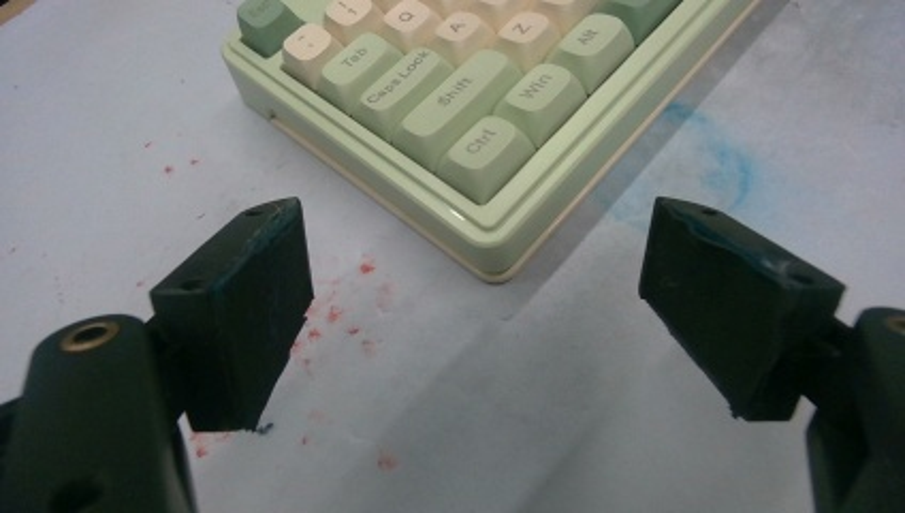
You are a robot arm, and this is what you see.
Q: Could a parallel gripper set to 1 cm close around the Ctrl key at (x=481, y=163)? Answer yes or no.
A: No
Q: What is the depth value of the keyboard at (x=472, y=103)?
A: 13 cm
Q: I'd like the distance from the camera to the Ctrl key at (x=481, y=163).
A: 12 cm
